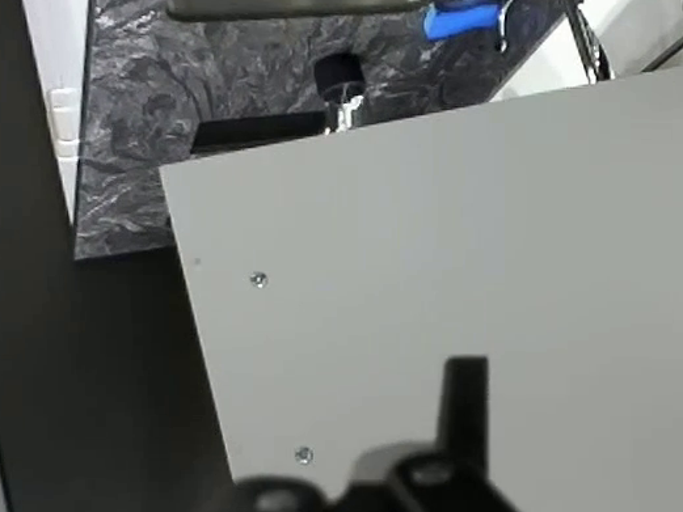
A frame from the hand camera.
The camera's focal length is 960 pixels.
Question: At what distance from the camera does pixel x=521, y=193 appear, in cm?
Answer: 56.3 cm.

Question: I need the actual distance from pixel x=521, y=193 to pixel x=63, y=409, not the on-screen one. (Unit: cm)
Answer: 174.0 cm.

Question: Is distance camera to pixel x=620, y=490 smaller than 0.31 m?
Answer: No.

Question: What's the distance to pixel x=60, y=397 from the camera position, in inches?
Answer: 83.8 in.

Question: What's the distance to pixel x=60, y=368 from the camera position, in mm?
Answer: 2151 mm.

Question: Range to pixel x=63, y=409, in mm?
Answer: 2122 mm.

